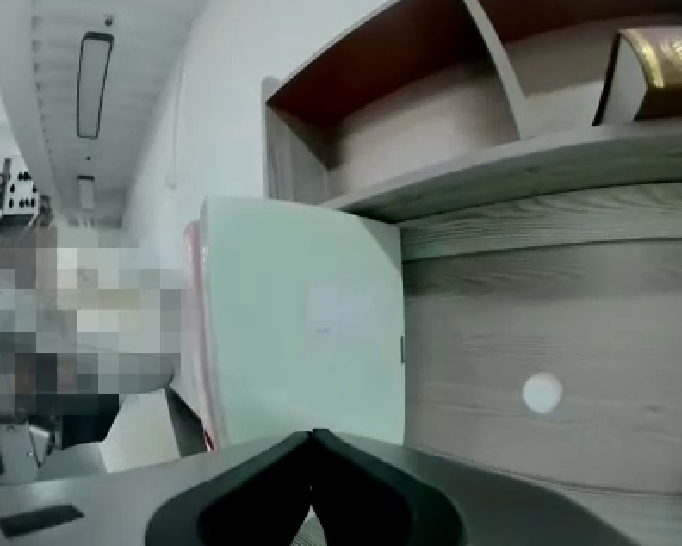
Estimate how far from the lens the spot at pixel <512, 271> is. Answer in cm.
About 27.3 centimetres

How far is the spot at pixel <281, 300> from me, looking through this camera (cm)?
About 19.0 centimetres

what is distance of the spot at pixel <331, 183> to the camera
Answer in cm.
About 45.0 centimetres

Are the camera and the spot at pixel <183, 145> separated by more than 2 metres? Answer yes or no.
No

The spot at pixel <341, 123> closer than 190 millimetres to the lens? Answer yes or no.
No

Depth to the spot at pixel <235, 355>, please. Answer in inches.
About 6.4 inches

